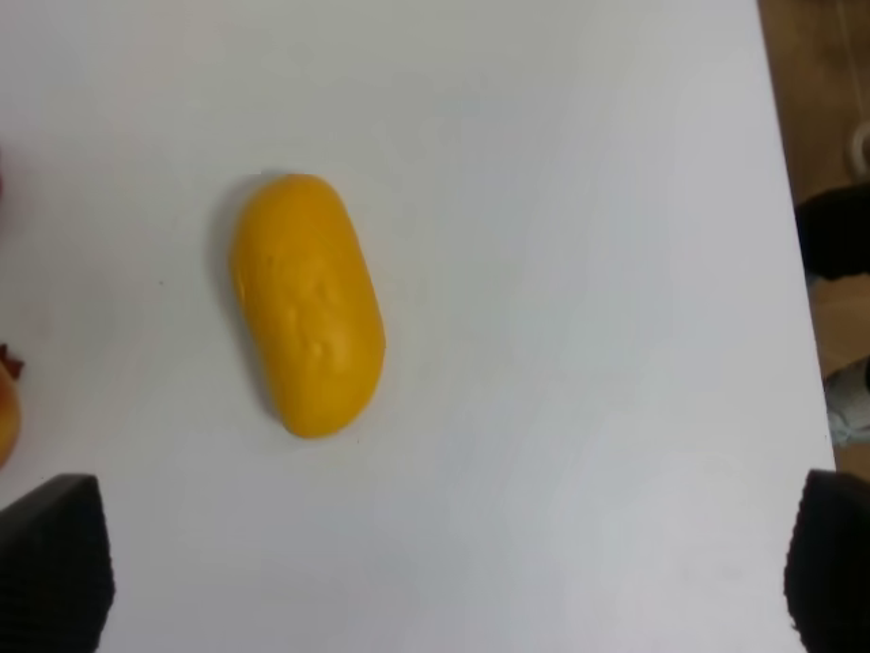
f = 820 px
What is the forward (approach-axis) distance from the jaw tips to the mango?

232 millimeters

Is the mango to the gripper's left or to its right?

Left

